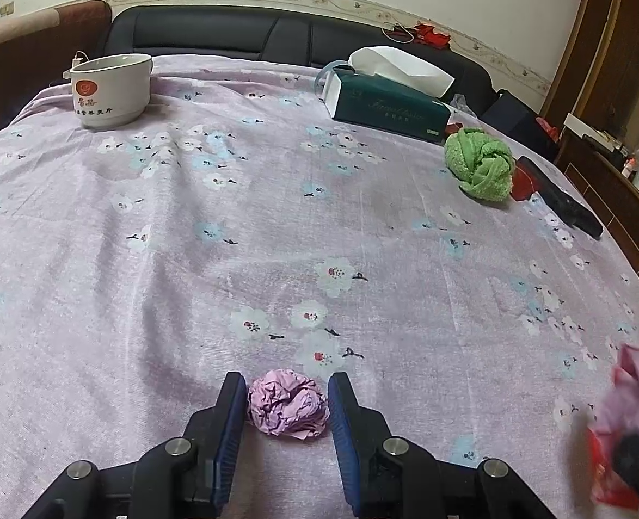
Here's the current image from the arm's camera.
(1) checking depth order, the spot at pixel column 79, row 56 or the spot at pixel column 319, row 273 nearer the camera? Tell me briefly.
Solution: the spot at pixel column 319, row 273
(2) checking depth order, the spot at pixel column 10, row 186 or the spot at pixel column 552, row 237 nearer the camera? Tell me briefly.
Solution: the spot at pixel column 10, row 186
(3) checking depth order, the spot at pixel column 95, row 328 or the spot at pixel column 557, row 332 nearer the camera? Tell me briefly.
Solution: the spot at pixel column 95, row 328
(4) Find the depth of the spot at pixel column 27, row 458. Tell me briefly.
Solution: 72 mm from the camera.
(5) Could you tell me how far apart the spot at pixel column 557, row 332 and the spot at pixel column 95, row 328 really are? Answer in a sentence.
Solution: They're about 291 mm apart.
